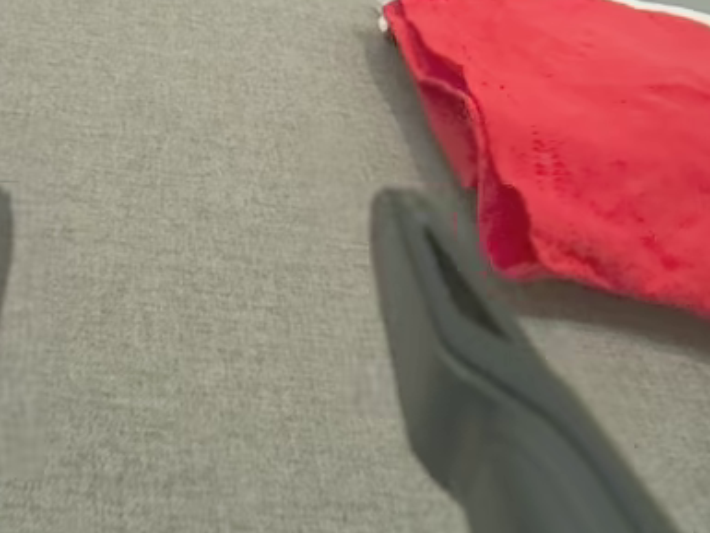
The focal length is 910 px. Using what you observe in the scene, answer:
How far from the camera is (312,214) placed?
26.2cm

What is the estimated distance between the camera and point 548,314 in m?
0.267

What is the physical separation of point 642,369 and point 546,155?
2.47 inches

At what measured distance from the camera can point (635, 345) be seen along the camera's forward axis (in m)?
0.270

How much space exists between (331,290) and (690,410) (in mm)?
99

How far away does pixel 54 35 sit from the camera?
28.3 centimetres

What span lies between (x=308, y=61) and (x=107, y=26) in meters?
0.074

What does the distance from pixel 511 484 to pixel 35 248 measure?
0.168 meters

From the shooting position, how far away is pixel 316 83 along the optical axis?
31.4cm

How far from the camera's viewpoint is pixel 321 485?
205 millimetres

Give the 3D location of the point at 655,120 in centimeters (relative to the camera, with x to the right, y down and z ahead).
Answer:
(8.6, -4.4, 27.9)

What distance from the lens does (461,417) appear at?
84 millimetres

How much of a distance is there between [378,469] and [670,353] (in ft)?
0.339

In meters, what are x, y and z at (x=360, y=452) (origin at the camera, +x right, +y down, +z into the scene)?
(0.001, 0.041, 0.214)

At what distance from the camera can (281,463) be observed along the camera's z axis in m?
0.204

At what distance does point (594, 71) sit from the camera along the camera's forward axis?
293 millimetres

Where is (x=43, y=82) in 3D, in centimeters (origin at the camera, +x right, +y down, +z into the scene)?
(-9.5, -5.8, 26.3)
